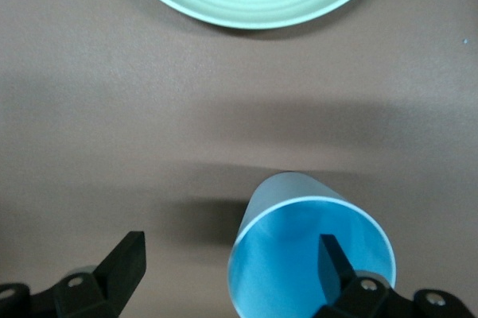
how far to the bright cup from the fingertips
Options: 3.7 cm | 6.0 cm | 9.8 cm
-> 3.7 cm
